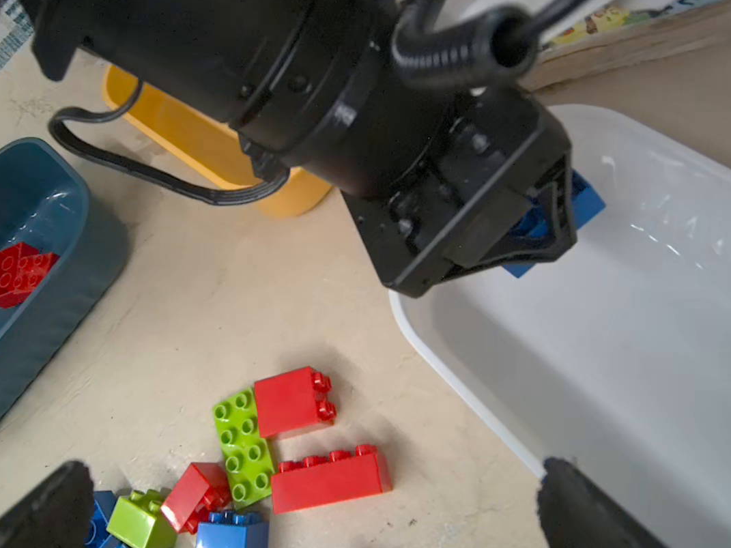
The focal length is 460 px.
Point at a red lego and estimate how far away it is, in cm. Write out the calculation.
Position in the image: (321, 480)
Opposite edges: (272, 489), (386, 466)
Apparent span = sqrt((386 - 272)^2 + (489 - 466)^2) = 116 px
Actual span ≈ 6.8 cm
Depth = focal length * actual span / apparent span = 460 * 6.8 / 116 = 27.0 cm
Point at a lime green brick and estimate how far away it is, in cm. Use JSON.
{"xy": [248, 460], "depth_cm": 30.3}
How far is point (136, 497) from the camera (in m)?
0.301
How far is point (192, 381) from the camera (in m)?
0.350
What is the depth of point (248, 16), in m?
0.115
